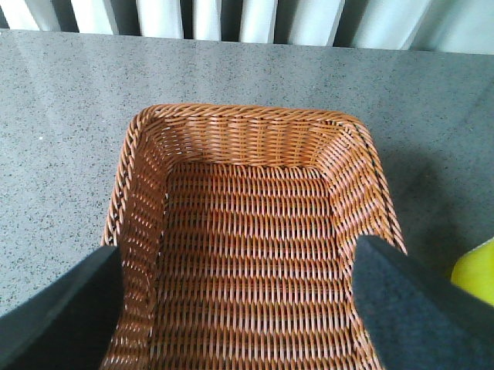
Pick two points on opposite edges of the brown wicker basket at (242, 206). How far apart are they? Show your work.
Physical span: about 24.1 cm
Edge pixels: (103, 236), (400, 238)
Apparent span = sqrt((400 - 103)^2 + (238 - 236)^2) = 297 px
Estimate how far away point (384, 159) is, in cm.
45.8
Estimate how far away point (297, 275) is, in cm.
34.7
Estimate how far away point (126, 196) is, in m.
0.319
